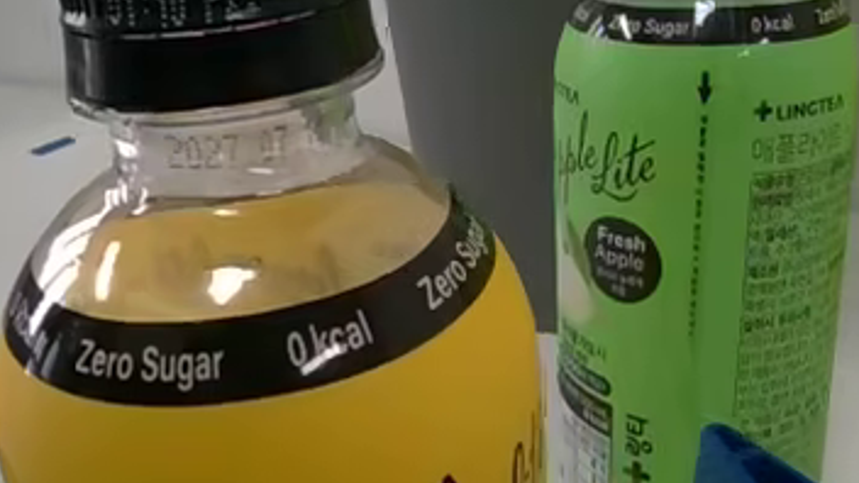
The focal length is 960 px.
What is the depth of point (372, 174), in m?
0.101
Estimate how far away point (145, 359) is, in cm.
8.8
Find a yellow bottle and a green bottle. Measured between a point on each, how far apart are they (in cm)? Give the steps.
Yellow bottle: pixel (274, 462), depth ≈ 8.5 cm
Green bottle: pixel (708, 120), depth ≈ 18.1 cm
Difference across the image ≈ 8.4 cm
Depth difference = 18.1 - 8.5 = 9.6 cm
Straight-line distance = √(difference across the image² + depth difference²) = √(8.4² + 9.6²) = 12.8 cm
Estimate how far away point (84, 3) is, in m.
0.090
